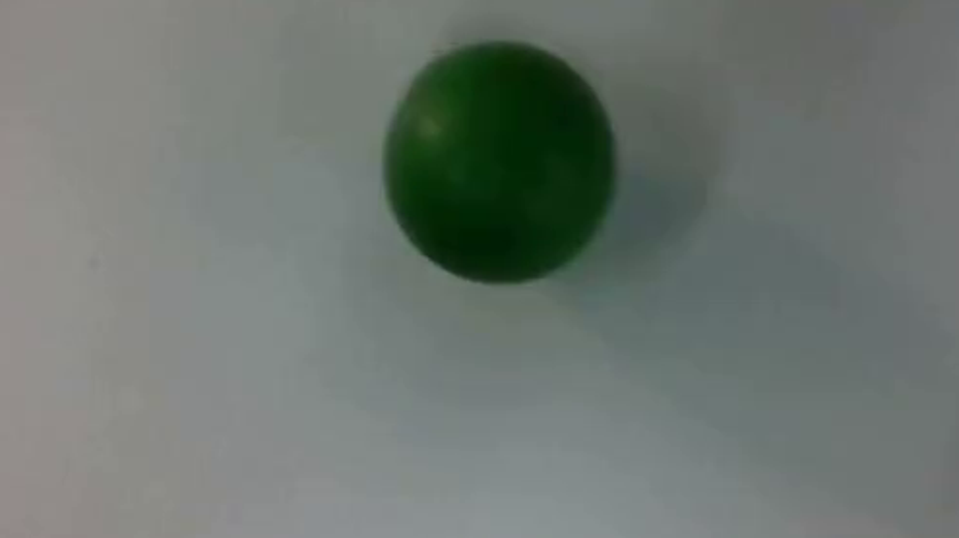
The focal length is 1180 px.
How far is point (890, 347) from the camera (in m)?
0.240
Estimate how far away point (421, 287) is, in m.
0.241
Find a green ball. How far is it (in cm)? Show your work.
Location: (502, 151)
Edges: (499, 43), (499, 281)
Size in pixels = 281 - 43 = 238 px
Physical size: about 4.3 cm
Depth = focal length * physical size / size in pixels = 1180 * 4.3 / 238 = 21.3 cm
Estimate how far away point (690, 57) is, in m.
0.239
